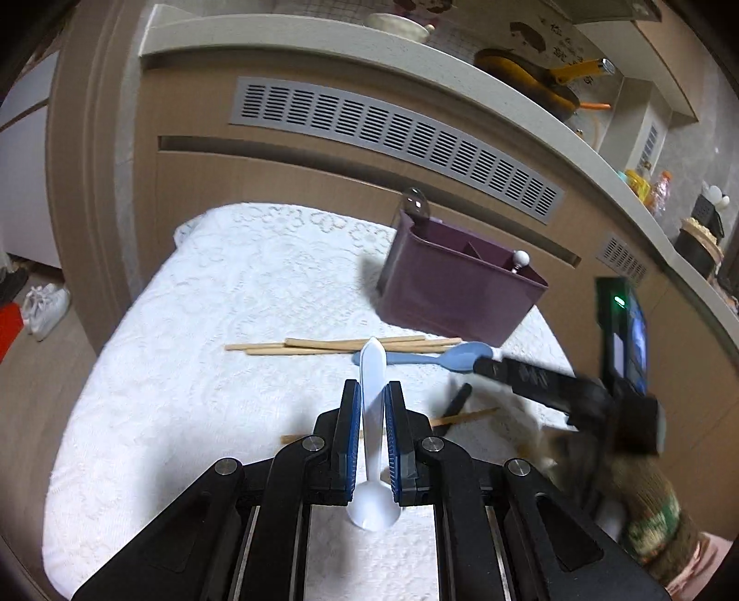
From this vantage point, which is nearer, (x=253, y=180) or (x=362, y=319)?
(x=362, y=319)

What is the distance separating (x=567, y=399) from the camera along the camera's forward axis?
13.0cm

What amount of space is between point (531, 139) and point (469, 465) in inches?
20.10

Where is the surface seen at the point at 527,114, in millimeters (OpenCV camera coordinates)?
(245, -308, 313)

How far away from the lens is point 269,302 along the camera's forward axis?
0.283 meters

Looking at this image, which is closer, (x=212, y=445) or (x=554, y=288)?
(x=212, y=445)

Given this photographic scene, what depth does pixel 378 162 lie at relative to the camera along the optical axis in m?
0.397

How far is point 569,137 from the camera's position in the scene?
32.6cm

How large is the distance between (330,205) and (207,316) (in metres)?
0.284

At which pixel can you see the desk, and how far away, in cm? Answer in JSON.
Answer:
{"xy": [153, 370], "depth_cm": 18.0}

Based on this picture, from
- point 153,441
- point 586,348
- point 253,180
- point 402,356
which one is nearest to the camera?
point 153,441

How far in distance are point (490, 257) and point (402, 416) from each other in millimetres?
313

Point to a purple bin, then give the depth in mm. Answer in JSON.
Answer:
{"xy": [455, 289], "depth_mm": 287}

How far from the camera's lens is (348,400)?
0.099 meters

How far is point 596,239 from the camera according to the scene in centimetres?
48.1

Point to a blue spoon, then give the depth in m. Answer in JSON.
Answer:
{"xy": [442, 360], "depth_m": 0.295}

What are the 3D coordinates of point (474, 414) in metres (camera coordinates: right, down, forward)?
(0.101, 0.099, 0.250)

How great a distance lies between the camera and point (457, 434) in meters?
0.231

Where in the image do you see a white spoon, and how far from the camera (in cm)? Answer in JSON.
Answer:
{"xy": [372, 444], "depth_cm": 12.3}

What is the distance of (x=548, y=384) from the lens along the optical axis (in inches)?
5.75

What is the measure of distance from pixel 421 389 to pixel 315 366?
10.2 centimetres
